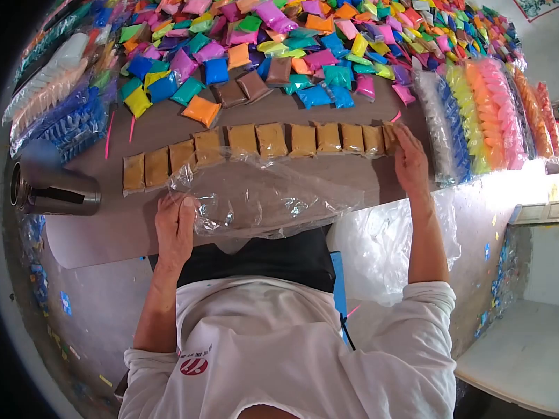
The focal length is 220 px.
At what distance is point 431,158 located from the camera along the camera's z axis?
1.373ft

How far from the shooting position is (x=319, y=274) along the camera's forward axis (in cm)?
45.0

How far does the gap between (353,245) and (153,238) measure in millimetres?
534

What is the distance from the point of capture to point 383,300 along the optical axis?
1.863 ft

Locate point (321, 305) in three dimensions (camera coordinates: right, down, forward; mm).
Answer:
(78, 193, 391)

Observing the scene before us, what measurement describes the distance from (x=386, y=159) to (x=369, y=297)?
461mm

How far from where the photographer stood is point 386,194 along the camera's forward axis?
1.311 ft

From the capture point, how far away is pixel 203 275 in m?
0.434

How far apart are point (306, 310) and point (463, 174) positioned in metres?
0.450

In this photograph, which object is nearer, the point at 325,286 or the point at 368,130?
the point at 368,130

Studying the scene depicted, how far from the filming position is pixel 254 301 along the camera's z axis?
0.346 meters

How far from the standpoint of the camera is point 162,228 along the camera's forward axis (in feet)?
0.928

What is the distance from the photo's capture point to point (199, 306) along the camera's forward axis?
1.201ft

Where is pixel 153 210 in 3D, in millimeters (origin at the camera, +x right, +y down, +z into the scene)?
(-228, 3, 339)

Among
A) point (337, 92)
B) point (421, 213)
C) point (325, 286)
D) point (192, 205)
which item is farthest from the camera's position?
point (325, 286)

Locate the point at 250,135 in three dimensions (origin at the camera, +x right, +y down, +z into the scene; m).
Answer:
(-0.054, -0.129, 0.362)

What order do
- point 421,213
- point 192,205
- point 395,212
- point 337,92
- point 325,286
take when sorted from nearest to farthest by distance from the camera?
point 192,205, point 421,213, point 337,92, point 325,286, point 395,212

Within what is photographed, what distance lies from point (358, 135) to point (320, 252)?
26.2 centimetres

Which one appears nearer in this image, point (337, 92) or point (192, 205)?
point (192, 205)

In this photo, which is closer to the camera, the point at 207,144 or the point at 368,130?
the point at 207,144

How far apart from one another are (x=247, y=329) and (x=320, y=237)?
10.37 inches

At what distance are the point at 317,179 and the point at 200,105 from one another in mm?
259

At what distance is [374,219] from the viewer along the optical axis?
56.1 cm
